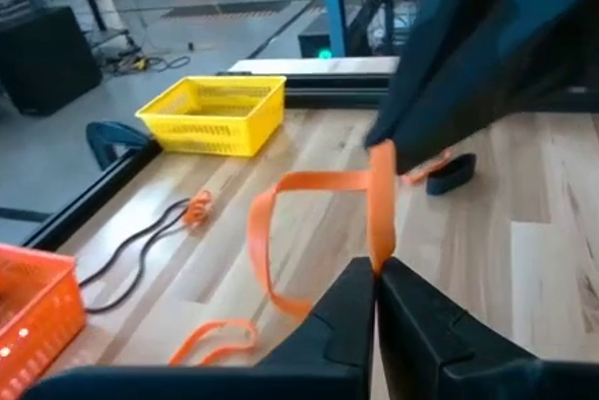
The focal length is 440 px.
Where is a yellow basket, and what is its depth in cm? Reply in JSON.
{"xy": [223, 98], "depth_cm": 58.5}
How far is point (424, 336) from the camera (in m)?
0.066
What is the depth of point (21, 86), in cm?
293.3
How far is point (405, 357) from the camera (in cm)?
7.5
